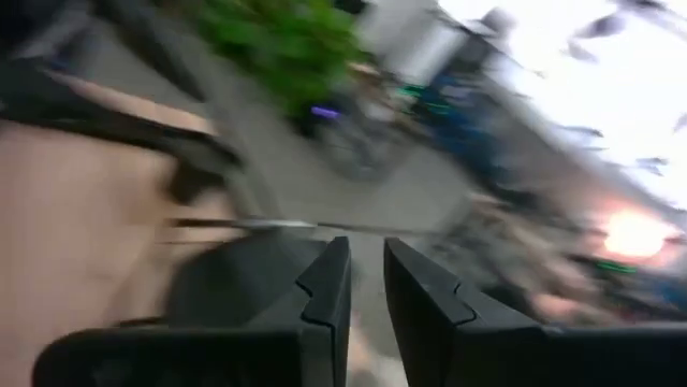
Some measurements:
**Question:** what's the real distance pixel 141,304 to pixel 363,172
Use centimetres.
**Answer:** approximately 341.7 centimetres

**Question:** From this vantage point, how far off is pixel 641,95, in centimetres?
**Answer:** approximately 366.5 centimetres

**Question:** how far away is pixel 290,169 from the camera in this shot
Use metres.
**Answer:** approximately 3.018 metres

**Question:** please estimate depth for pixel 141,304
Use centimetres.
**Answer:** approximately 44.3 centimetres

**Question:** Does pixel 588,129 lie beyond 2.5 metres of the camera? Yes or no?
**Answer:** yes

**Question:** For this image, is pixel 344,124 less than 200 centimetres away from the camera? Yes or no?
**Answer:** no

